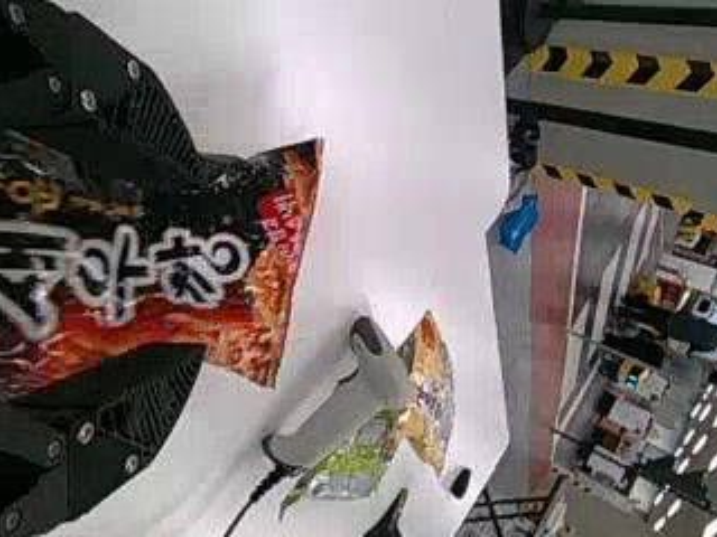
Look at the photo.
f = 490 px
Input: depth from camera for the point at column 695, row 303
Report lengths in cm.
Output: 931.9
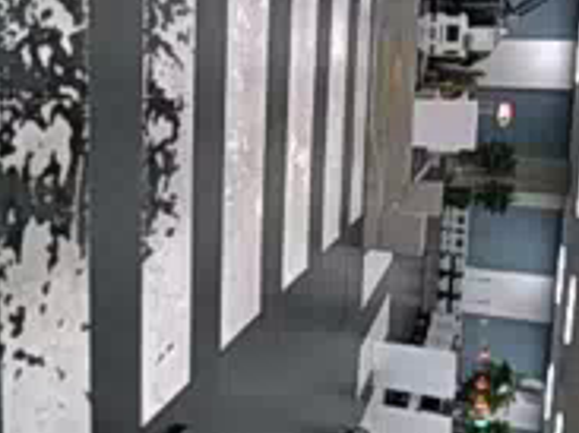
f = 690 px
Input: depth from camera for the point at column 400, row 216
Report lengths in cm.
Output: 669.8
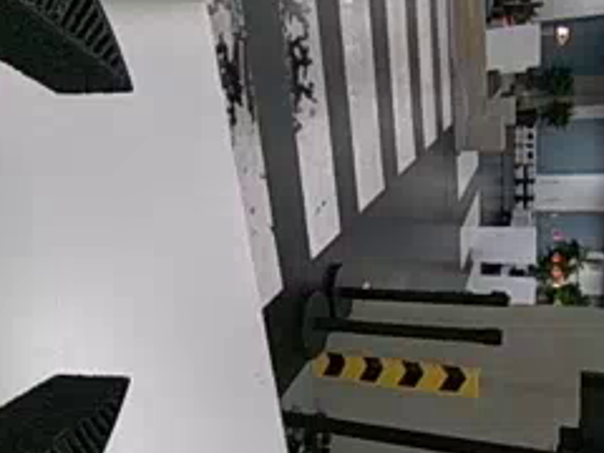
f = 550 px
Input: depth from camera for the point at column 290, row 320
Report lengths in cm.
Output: 247.4
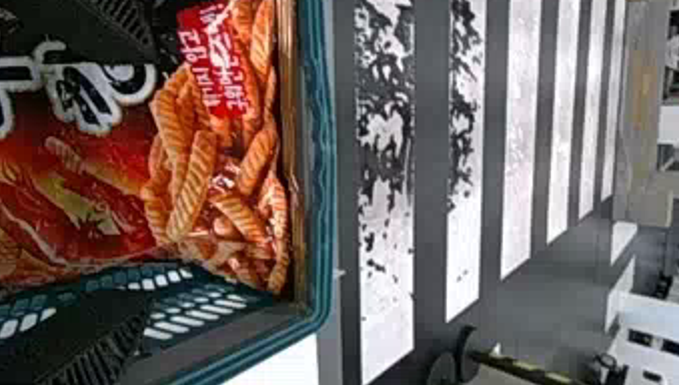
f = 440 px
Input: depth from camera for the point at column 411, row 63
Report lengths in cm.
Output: 188.8
